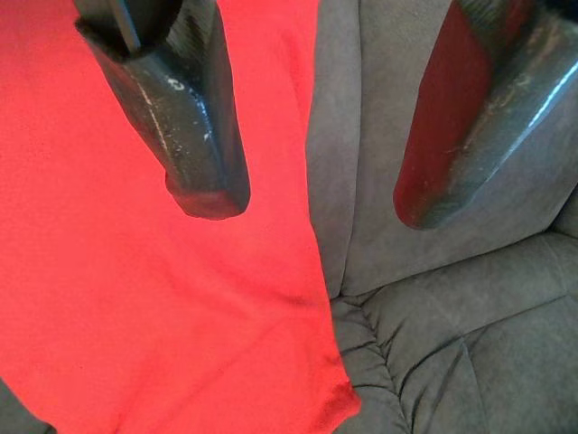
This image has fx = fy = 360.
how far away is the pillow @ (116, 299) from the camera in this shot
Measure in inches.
Looks like 10.6in.

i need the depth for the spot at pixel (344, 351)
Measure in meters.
I'd estimate 0.586m.

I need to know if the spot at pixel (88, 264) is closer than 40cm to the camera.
yes

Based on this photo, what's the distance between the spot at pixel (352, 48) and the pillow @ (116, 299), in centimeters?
Best guess: 33.7cm.

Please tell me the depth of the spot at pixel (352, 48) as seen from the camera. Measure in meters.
Approximately 0.382m.

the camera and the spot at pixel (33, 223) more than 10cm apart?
yes

